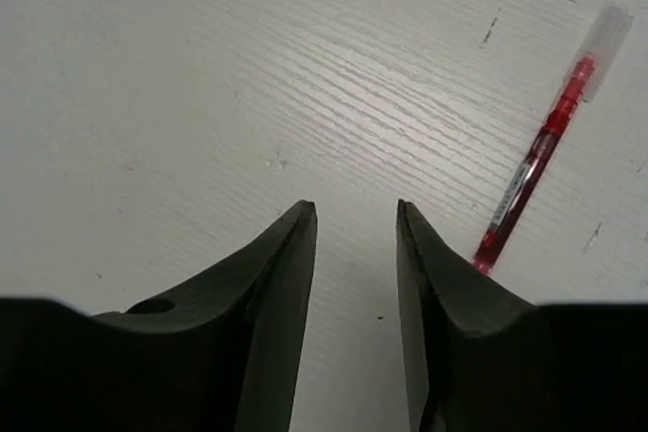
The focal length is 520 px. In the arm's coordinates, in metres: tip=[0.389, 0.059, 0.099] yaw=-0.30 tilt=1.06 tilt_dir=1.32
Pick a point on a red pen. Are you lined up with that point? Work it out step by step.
Red pen: at (541, 149)
Going straight down, the gripper lands at: (379, 225)
Offset right in the image ≈ 0.072 m
Offset up in the image ≈ 0.034 m
Image right, in the arm's axes = (cos(yaw), sin(yaw)) = (cos(-0.30), sin(-0.30)) = (0.955, -0.296)
Image up, in the arm's axes = (-sin(yaw), cos(yaw)) = (0.296, 0.955)
Move = offset right * image right + offset up * image up = 0.072 * (0.955, -0.296) + 0.034 * (0.296, 0.955) = (0.079, 0.011) m
New position = tip + move = (0.389, 0.059) + (0.079, 0.011) = (0.468, 0.070) m
Length of the move = sqrt(0.079^2 + 0.011^2) = 0.080 m
Lined up (within 0.02 m)? 0.080 >= 0.02, so no
